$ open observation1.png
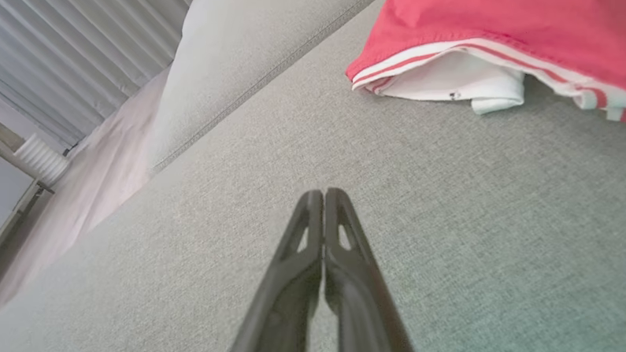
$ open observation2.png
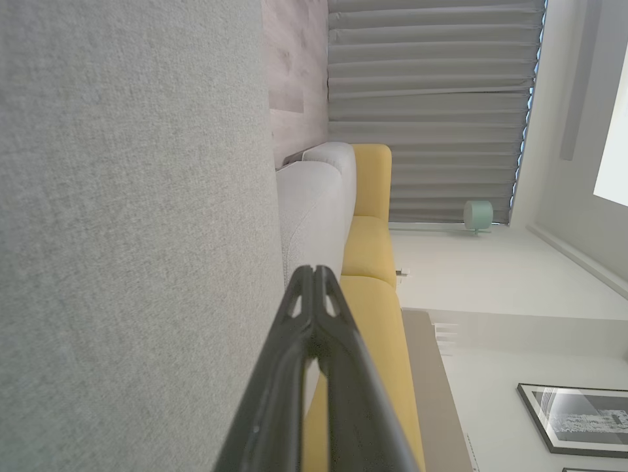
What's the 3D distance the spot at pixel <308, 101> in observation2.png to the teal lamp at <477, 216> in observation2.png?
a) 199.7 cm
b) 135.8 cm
a)
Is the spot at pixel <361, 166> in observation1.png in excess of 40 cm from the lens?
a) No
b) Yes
a)
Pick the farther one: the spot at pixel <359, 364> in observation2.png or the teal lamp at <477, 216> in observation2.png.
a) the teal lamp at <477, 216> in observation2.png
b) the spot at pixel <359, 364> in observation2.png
a)
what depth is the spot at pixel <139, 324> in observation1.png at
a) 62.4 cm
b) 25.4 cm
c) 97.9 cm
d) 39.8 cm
b)
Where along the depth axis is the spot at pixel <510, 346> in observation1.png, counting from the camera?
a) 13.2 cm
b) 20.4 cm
a)
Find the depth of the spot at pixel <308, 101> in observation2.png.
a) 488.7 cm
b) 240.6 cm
b)
